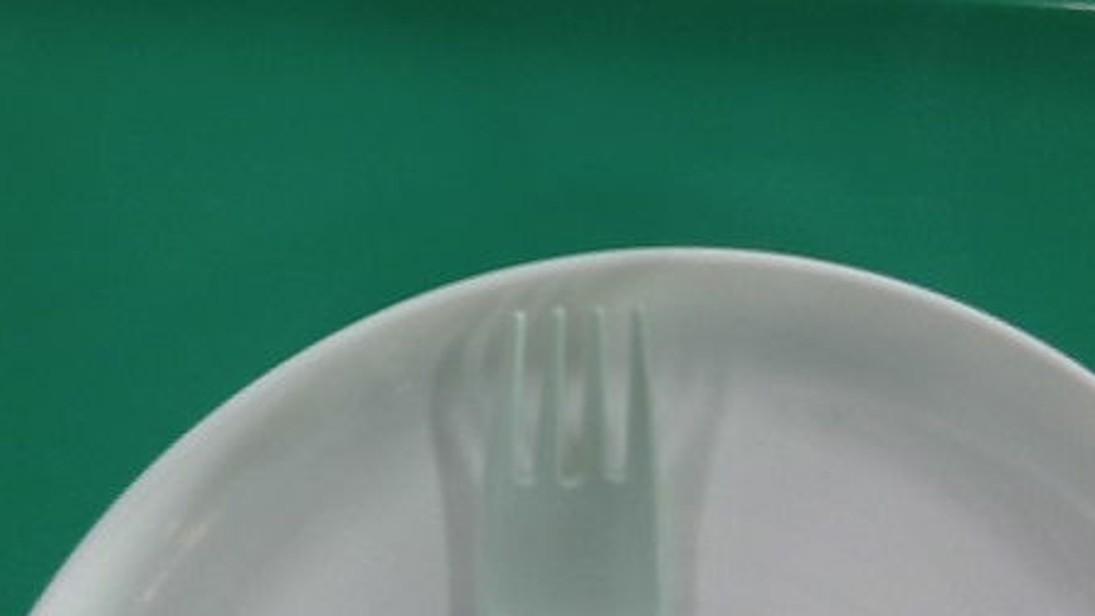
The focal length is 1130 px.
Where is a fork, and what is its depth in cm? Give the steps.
Location: (565, 534)
Endpoints: (478, 562), (658, 562)
Span in pixels = 658 - 478 = 180 px
True span ≈ 2.4 cm
Distance = focal length · true span / span in pixels = 1130 · 2.4 / 180 = 15.1 cm
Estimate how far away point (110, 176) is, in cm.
16.0
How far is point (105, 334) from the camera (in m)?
0.159
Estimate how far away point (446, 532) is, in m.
0.153
